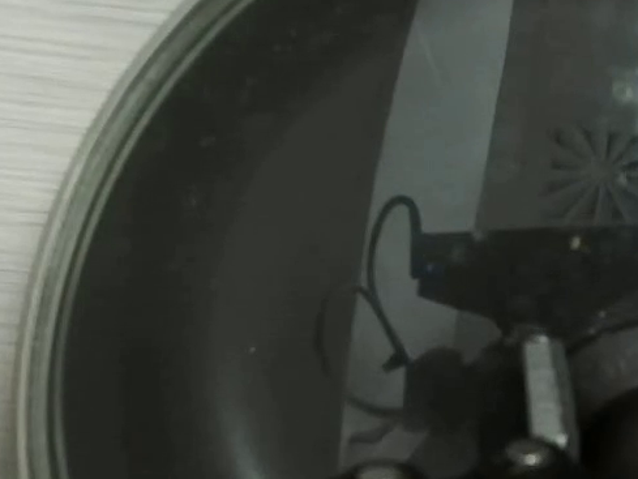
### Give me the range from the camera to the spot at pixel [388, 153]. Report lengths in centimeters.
22.0

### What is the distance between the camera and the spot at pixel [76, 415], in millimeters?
231

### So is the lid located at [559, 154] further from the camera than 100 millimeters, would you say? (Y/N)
Y

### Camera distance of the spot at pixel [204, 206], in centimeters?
23.1

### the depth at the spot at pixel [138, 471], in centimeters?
23.3

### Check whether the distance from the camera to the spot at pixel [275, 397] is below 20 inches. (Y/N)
Y

